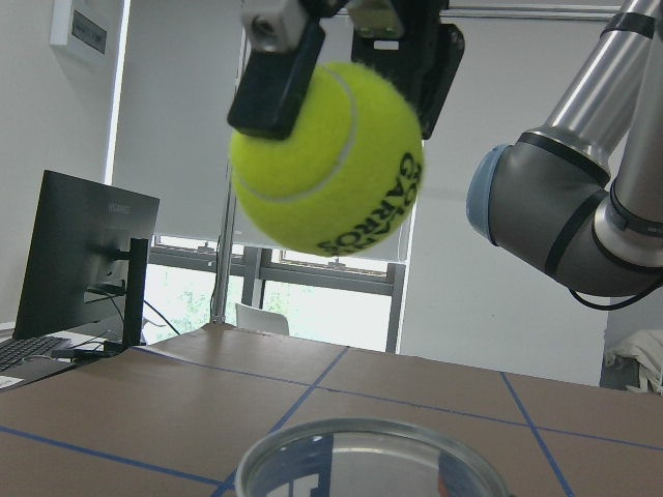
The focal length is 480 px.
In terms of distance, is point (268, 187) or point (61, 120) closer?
point (268, 187)

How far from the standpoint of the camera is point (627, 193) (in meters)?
0.309

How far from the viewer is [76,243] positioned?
0.982 metres

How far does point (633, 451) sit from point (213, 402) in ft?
2.258

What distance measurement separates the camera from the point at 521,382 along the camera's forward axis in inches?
44.99

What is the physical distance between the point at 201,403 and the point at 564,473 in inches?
21.44

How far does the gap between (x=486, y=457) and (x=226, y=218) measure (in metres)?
0.939

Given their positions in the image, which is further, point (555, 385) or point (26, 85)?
point (26, 85)

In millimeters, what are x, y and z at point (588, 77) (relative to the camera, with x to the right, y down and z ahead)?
(228, -154, 426)

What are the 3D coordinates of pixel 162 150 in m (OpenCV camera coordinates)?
(-0.963, -0.568, 2.732)

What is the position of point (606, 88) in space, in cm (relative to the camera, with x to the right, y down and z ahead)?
(23.8, -14.1, 41.5)

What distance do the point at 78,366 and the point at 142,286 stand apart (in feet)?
0.713

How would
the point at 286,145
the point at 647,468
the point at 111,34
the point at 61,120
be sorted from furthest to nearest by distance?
the point at 111,34, the point at 61,120, the point at 647,468, the point at 286,145

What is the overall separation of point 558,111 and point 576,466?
53.7 cm

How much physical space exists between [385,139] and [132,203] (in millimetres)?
1181

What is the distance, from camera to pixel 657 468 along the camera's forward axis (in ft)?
2.365

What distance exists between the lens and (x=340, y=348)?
1.266 m

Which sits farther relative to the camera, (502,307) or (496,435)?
(502,307)

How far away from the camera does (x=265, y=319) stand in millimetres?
2163

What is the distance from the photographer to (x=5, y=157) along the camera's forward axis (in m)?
2.064

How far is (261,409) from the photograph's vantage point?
0.769 meters

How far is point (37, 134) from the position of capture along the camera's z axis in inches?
87.08

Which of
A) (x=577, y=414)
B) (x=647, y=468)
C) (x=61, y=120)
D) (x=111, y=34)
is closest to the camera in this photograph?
(x=647, y=468)
